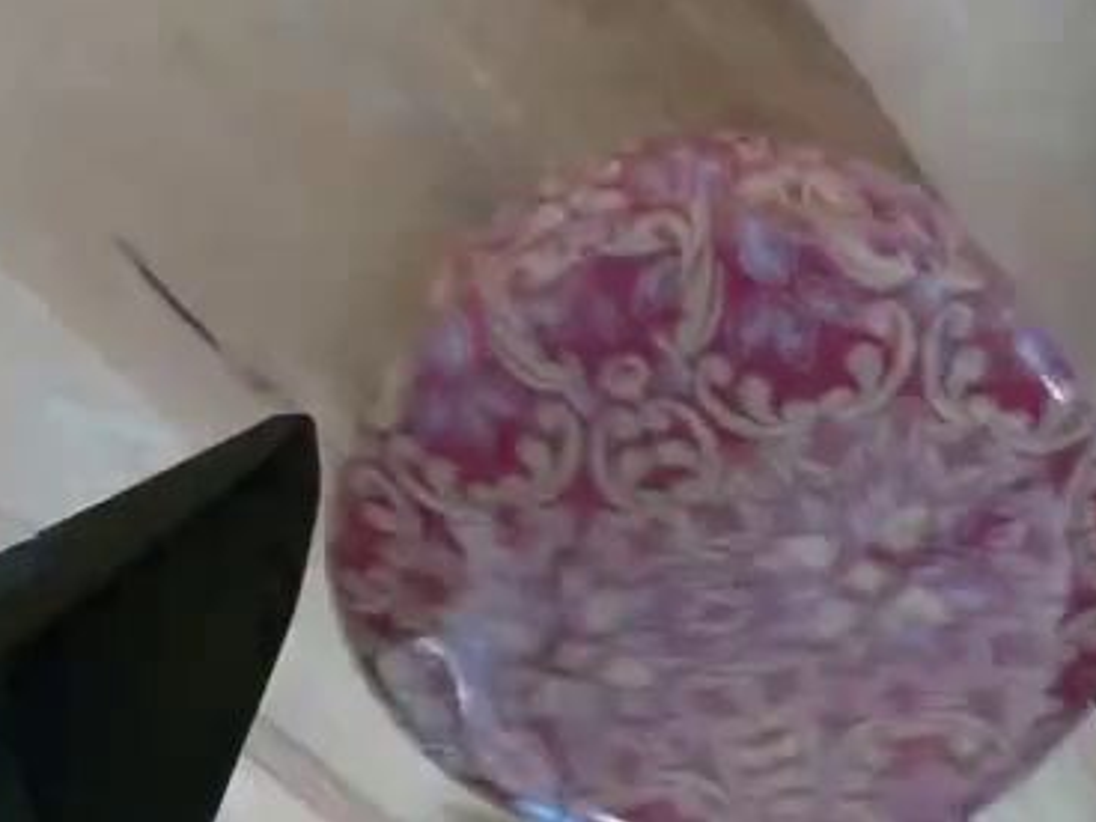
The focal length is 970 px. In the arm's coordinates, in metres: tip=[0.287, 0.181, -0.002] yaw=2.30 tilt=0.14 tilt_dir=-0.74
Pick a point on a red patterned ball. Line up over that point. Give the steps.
Red patterned ball: at (737, 472)
Where the gripper would land: (674, 458)
Error right in the picture ≈ 0.006 m
Error up in the picture ≈ 0.017 m
Picture right, in the arm's axes = (cos(yaw), sin(yaw)) = (cos(2.30), sin(2.30)) = (-0.666, 0.746)
Picture up, in the arm's axes = (-sin(yaw), cos(yaw)) = (-0.746, -0.666)
Move = error right × picture right + error up × picture up = 0.006 × (-0.666, 0.746) + 0.017 × (-0.746, -0.666) = (-0.017, -0.007) m
Goal = tip + move = (0.287, 0.181) + (-0.017, -0.007) = (0.270, 0.174) m
Distance to move = √((-0.017)² + (-0.007)²) = 0.018 m
Lined up already (within 0.02 m)? 0.018 < 0.02, so yes
